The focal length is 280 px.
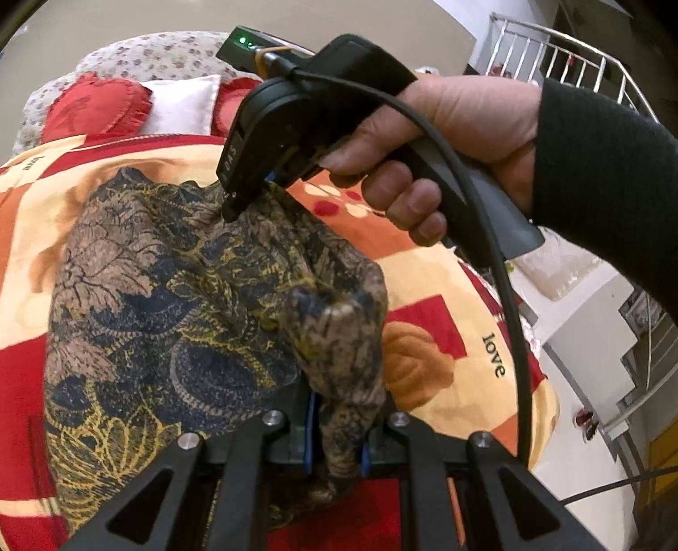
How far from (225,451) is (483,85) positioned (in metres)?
0.169

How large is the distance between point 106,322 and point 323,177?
417 mm

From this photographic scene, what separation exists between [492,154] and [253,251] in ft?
0.424

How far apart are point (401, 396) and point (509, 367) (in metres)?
0.150

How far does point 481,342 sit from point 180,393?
0.313 m

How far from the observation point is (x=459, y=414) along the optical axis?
233mm

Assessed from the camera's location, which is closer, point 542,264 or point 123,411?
point 123,411

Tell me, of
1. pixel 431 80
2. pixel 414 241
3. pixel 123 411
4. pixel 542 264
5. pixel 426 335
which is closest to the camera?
pixel 123 411

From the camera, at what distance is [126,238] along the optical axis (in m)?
0.119

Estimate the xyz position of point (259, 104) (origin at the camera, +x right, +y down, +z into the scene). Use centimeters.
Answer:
(-3.3, -7.4, 9.7)

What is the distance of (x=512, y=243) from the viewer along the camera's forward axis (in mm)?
103

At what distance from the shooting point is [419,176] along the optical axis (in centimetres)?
12.0

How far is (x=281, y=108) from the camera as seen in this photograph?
0.098 metres

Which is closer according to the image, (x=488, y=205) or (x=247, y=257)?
(x=488, y=205)

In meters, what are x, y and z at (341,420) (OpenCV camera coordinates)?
(0.001, 0.041, 0.071)

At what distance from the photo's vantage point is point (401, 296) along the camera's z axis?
1.069ft

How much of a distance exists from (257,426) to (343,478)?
1.42 inches

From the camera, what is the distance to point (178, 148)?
0.306m

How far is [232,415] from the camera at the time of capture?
91 millimetres

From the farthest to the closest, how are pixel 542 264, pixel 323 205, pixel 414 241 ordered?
pixel 542 264 → pixel 323 205 → pixel 414 241

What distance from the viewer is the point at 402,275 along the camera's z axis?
0.348m

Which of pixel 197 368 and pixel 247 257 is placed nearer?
pixel 197 368

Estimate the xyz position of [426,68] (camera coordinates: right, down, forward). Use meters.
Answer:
(0.546, -1.292, 1.273)
